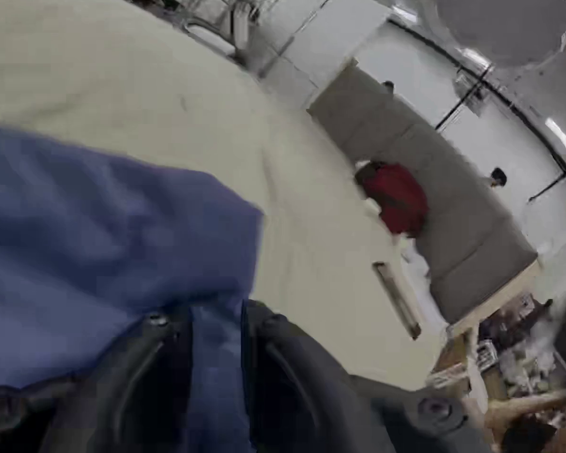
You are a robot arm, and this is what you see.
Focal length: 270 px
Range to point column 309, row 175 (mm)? 569
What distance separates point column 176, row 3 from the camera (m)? 3.16
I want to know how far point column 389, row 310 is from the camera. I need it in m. 0.44
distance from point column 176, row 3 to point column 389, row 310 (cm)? 502
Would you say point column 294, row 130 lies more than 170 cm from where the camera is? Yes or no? No.
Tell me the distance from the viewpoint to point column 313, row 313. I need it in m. 0.27
